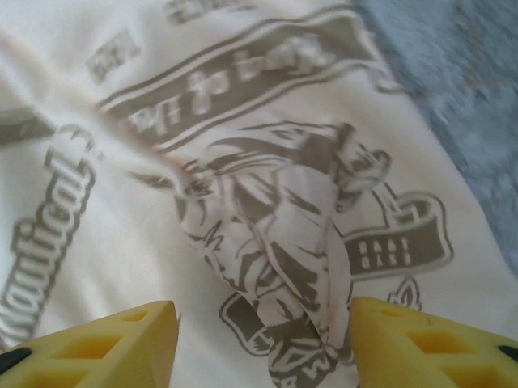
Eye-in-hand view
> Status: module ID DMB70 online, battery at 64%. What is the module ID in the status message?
DMB70
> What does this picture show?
A cream fabric with brown printed words and drawings lies bunched up in the middle on a mottled blue-grey surface, with two yellow gripper fingers at the bottom edge.
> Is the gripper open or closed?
The gripper is open.
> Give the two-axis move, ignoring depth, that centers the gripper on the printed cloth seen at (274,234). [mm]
right by 3 mm; up by 24 mm
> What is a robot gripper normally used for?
Grasping and holding objects
